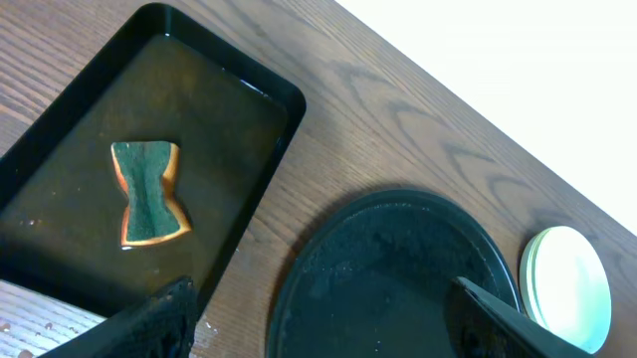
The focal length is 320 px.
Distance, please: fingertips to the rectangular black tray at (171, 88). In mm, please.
Looks like 316 mm.
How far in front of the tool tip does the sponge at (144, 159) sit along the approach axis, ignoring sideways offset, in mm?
193 mm from the fingertips.
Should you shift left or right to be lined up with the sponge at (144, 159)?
For the sponge at (144, 159), it's left.
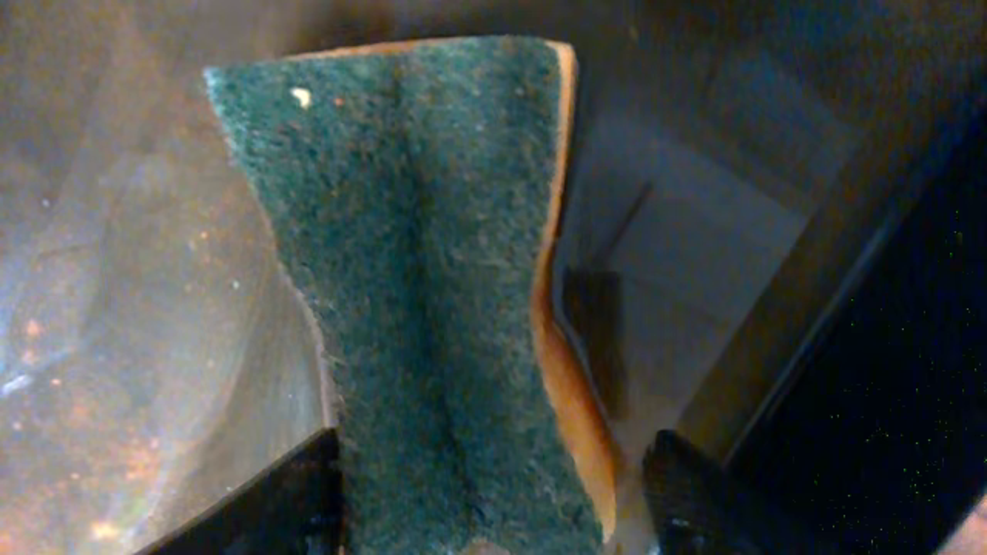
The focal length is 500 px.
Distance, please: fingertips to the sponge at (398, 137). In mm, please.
Looks like 60 mm.
